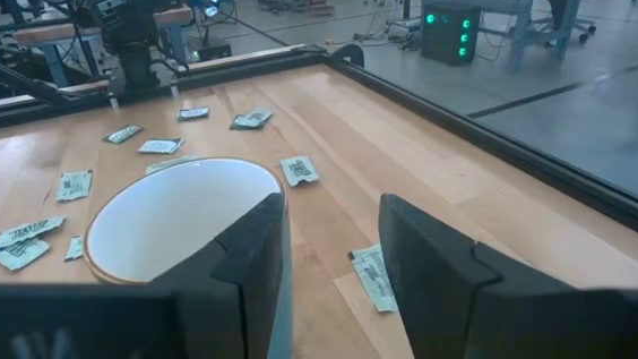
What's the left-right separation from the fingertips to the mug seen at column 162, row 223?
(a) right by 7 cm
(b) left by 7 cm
(b)
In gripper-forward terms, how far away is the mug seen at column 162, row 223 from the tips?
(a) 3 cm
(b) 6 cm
(b)
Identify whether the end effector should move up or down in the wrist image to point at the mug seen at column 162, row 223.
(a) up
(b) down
(b)
